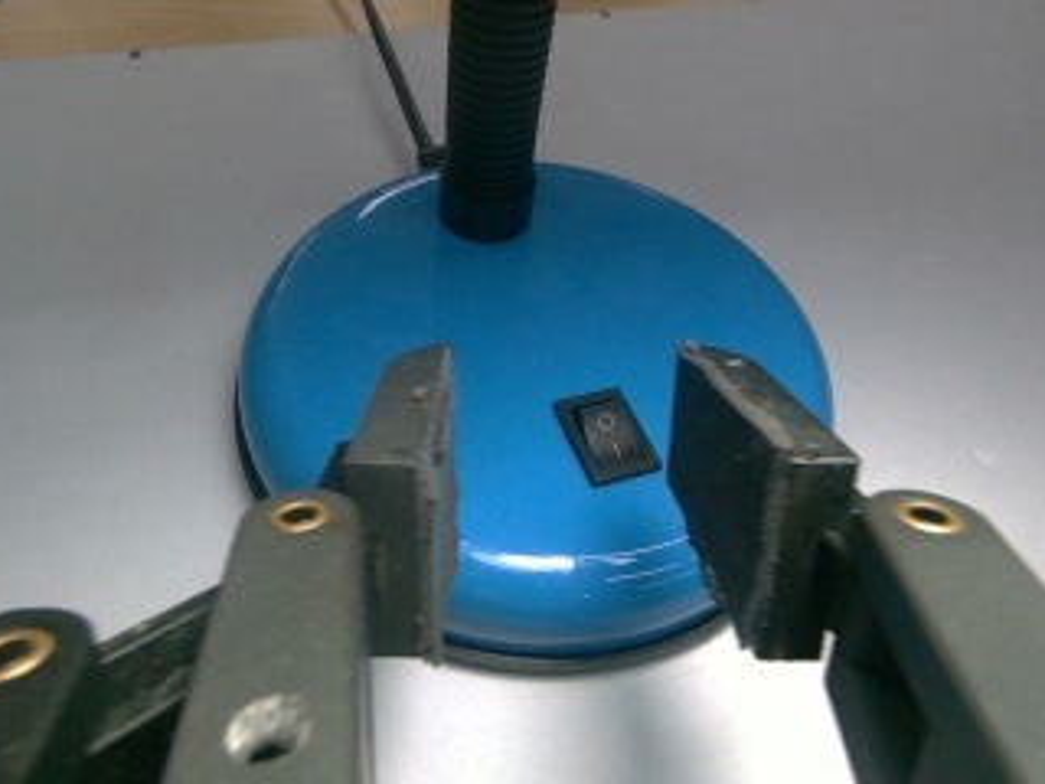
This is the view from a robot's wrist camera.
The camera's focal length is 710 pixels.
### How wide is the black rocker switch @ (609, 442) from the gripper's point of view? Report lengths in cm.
About 1.5 centimetres

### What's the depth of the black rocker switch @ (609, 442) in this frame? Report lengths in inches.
About 5.6 inches

